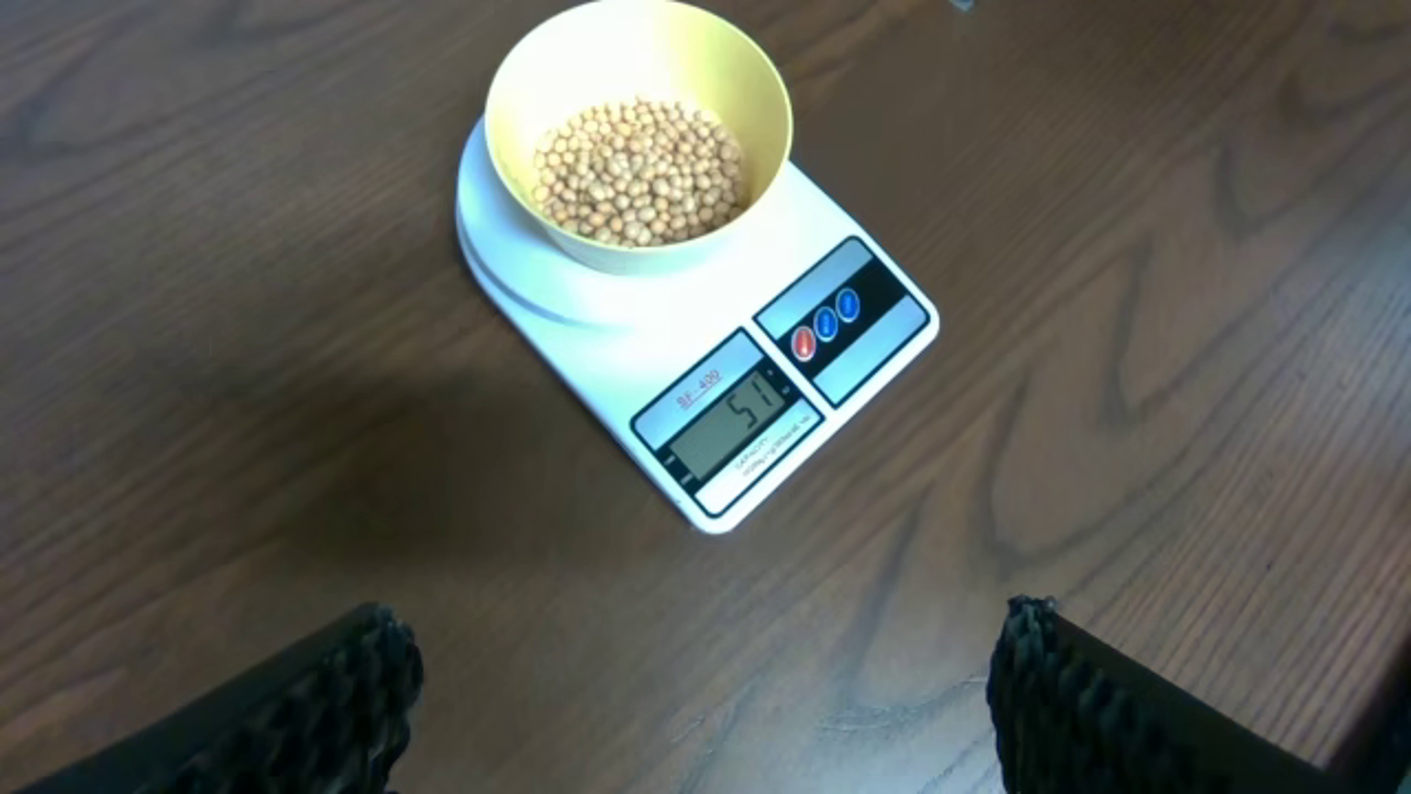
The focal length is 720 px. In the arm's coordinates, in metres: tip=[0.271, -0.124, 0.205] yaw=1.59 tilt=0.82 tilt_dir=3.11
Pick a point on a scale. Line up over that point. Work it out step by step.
Scale: pixel (730, 398)
Where the gripper would land: (681, 663)
Gap right in the picture ≈ 0.018 m
Gap up in the picture ≈ 0.110 m
Picture right, in the arm's axes = (cos(yaw), sin(yaw)) = (cos(1.59), sin(1.59)) = (-0.019, 1.000)
Picture up, in the arm's axes = (-sin(yaw), cos(yaw)) = (-1.000, -0.019)
Move = gap right × picture right + gap up × picture up = 0.018 × (-0.019, 1.000) + 0.110 × (-1.000, -0.019) = (-0.110, 0.016) m
New position = tip + move = (0.271, -0.124) + (-0.110, 0.016) = (0.161, -0.108) m
Length of the move = √((-0.110)² + 0.016²) = 0.111 m
Lined up to begin with (within 0.02 m)? 0.111 ≥ 0.02, so no
